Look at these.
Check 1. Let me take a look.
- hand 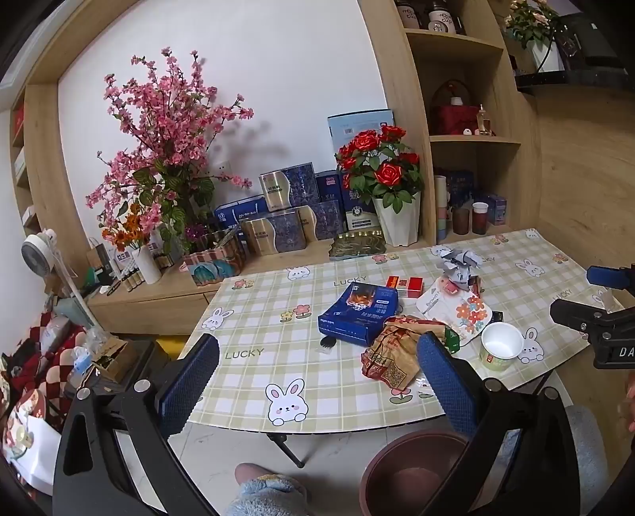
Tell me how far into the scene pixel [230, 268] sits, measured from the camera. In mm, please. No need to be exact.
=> Pixel [230, 268] sits about 885 millimetres away.
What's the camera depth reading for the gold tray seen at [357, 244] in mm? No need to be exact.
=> About 931 millimetres.
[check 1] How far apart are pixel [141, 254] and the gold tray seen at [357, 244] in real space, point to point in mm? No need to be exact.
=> About 1028 millimetres.
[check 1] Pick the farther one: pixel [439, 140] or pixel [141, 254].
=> My answer is pixel [141, 254].
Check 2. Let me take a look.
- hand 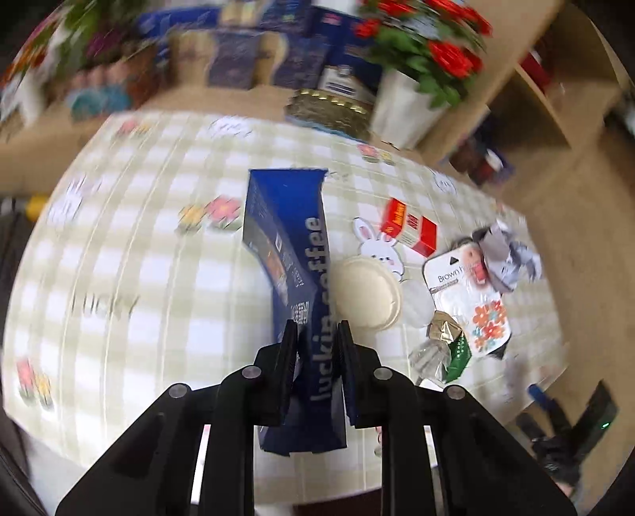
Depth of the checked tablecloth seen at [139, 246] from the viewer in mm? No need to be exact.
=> About 220 millimetres from the camera.
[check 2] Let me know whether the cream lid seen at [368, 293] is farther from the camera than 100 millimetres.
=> Yep.
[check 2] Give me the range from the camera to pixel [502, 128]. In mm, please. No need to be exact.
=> 634 millimetres.
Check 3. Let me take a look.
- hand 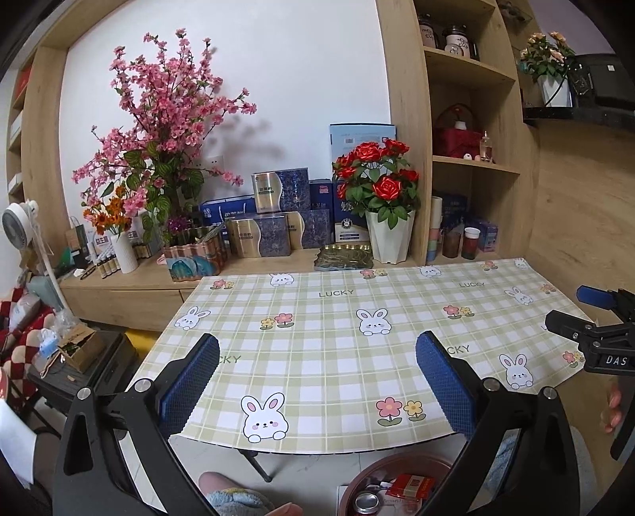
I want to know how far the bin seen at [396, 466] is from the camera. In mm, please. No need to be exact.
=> About 362 millimetres from the camera.
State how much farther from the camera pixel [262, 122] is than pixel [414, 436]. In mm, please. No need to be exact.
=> Around 658 millimetres deeper.
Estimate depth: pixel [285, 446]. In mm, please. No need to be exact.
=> Depth: 281 millimetres.
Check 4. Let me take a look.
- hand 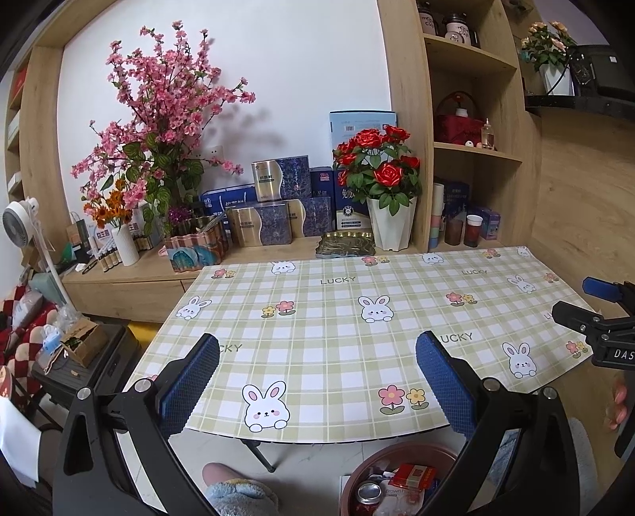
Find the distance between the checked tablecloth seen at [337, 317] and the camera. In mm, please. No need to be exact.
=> Approximately 518 millimetres.
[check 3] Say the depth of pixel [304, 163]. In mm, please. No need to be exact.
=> Roughly 1012 millimetres.
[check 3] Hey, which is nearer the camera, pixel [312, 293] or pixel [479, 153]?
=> The closer one is pixel [312, 293].
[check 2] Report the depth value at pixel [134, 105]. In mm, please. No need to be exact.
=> The depth is 347 millimetres.
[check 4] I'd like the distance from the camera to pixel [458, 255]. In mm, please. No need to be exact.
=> It's about 717 millimetres away.
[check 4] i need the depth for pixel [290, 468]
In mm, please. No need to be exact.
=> 579 millimetres, roughly.
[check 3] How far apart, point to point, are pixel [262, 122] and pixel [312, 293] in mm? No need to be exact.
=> ~790 millimetres
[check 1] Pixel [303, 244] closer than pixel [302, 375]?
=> Nope.
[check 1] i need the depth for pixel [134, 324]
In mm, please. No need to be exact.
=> Somewhere near 1061 millimetres.
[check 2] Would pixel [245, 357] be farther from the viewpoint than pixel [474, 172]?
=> Nope.
